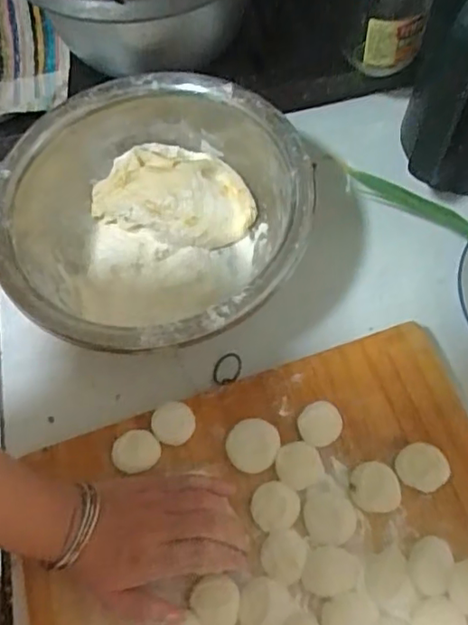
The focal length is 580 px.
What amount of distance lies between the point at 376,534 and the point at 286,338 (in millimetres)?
188

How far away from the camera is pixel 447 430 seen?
453 mm

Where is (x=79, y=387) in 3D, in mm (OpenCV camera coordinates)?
(-142, 69, 537)

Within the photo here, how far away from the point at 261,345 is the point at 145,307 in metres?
0.116

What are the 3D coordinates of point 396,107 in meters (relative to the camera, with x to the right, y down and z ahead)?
(0.179, -0.227, 0.631)

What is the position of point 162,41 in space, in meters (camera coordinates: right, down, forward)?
(-0.068, -0.257, 0.548)

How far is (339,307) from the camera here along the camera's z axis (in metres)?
0.550

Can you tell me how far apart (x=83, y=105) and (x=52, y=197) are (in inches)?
3.62

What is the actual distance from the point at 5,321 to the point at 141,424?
0.186m

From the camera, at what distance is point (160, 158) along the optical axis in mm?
571

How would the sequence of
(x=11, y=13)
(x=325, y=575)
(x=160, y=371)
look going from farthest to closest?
1. (x=11, y=13)
2. (x=160, y=371)
3. (x=325, y=575)

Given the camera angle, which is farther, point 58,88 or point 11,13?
point 11,13

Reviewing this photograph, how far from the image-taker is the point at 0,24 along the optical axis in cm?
68.3

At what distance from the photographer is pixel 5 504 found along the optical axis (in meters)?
0.384

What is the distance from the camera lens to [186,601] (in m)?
0.427

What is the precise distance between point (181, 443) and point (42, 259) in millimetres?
209

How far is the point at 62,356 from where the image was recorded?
21.67 inches

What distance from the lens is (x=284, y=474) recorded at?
455 millimetres

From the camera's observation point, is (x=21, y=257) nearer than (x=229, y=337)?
Yes

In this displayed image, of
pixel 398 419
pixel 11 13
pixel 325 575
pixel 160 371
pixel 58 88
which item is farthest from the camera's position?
pixel 11 13

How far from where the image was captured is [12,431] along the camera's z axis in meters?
0.529

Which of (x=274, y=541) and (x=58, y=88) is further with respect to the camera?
(x=58, y=88)

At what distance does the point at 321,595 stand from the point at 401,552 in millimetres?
67
